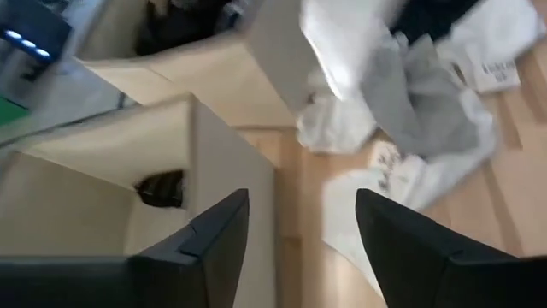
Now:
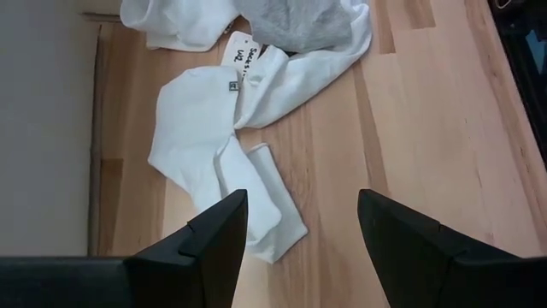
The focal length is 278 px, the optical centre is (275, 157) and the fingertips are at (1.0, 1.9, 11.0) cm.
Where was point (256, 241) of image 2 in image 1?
out of view
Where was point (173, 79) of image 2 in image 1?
[334, 179]
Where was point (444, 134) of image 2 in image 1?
out of view
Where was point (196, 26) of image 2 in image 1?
[345, 137]
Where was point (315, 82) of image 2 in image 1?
[451, 180]
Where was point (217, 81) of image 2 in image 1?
[370, 182]
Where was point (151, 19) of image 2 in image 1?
[317, 138]
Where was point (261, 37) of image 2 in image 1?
[403, 148]
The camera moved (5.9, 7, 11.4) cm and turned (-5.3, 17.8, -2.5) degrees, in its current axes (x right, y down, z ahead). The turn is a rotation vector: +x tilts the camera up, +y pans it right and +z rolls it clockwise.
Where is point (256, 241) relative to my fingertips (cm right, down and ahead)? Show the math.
Match in image 1: out of view, so can't triangulate
Estimated depth ≈ 18.9 cm
Right of the camera = (x - centre x) × depth / focal length = (256 - 275) × 18.9 / 278 = -1.3 cm
Down from the camera = (y - centre y) × depth / focal length = (241 - 157) × 18.9 / 278 = 5.7 cm
From the fingertips = (right, down, depth) - fingertips = (-1.3, 5.7, 18.9) - (1.0, 1.9, 11.0) = (-2.3, 3.8, 7.9) cm
Between the fingers? no
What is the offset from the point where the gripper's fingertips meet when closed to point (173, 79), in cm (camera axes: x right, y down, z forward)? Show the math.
Match in image 1: (334, 179)
Lens distortion: small
Corrected for the turn = (334, 179) rotated by (5.3, -17.8, 2.5) degrees = (246, 154)
Disparity in y = 154 - 79 = 75 px
Pixels from centre = 154 - 157 = -3 px
Depth = (focal length × move down - pixels from centre × move ahead) / disparity = (278 × 7 - (-3) × 11.4) / 75 = (1946 - (-34.2)) / 75 = 1980.2 / 75 = 26.4 cm
Right of the camera = (x - centre x) × depth / focal length = (173 - 275) × 26.4 / 278 = -9.7 cm
Down from the camera = (y - centre y) × depth / focal length = (79 - 157) × 26.4 / 278 = -7.4 cm
From the fingertips = (right, down, depth) - fingertips = (-9.7, -7.4, 26.4) - (1.0, 1.9, 11.0) = (-10.7, -9.3, 15.4) cm
Between the fingers? no
